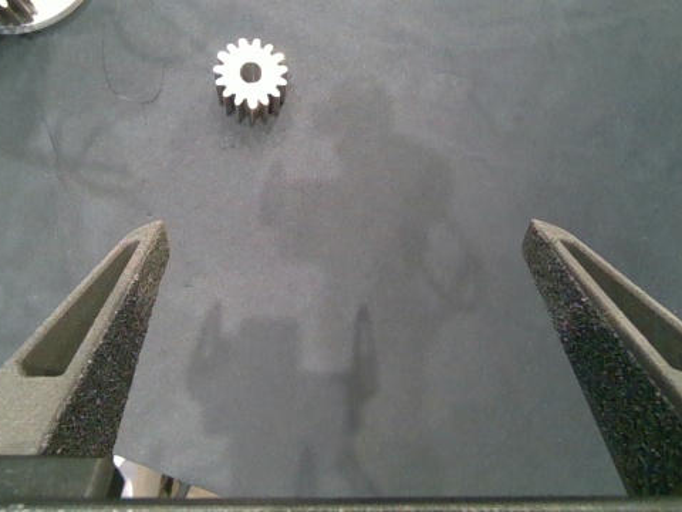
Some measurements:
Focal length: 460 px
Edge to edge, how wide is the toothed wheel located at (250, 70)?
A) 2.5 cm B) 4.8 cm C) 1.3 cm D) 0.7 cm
B
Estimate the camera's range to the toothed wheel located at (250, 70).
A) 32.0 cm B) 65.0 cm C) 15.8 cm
A
